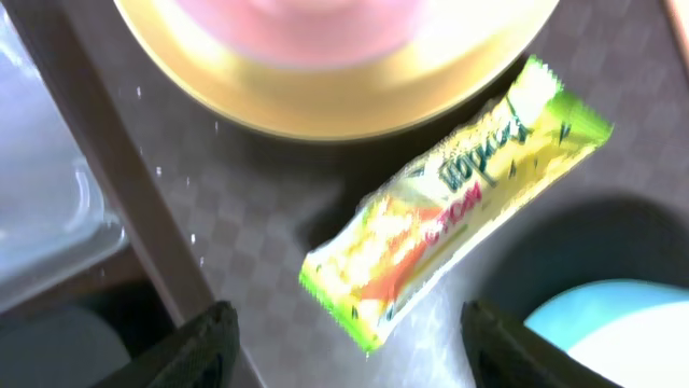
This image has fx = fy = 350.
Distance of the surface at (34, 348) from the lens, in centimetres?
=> About 14.2 centimetres.
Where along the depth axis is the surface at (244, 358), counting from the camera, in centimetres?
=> The camera is 17.6 centimetres from the surface at (244, 358).
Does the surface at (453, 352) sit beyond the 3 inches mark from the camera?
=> Yes.
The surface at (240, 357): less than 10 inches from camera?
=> Yes.
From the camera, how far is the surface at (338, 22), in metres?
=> Looks like 0.146 metres.
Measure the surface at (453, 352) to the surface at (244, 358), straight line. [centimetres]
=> approx 10.4 centimetres
